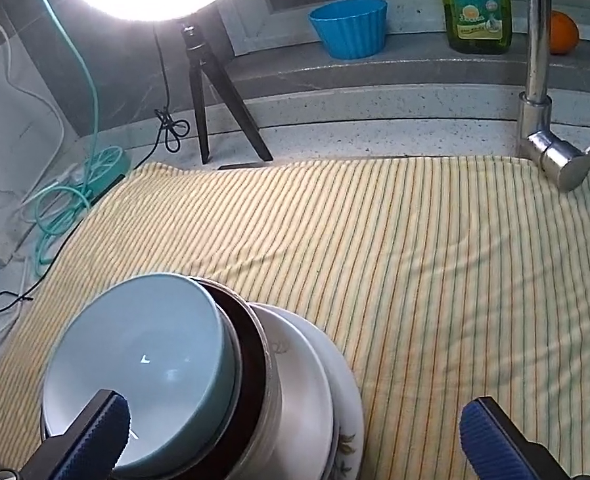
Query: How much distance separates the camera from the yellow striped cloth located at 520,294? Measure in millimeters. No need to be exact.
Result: approximately 270 millimetres
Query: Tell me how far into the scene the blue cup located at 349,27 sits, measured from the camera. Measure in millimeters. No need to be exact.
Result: approximately 472 millimetres
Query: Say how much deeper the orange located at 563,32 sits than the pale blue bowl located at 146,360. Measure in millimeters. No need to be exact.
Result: approximately 196 millimetres
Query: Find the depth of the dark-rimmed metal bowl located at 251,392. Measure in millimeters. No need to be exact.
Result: approximately 167 millimetres
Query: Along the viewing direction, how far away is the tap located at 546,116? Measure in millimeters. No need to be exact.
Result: approximately 324 millimetres
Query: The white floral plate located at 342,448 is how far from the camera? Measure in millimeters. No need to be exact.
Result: approximately 212 millimetres
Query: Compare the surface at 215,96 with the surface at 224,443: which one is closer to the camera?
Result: the surface at 224,443
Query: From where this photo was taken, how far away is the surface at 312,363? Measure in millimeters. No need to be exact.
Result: approximately 230 millimetres
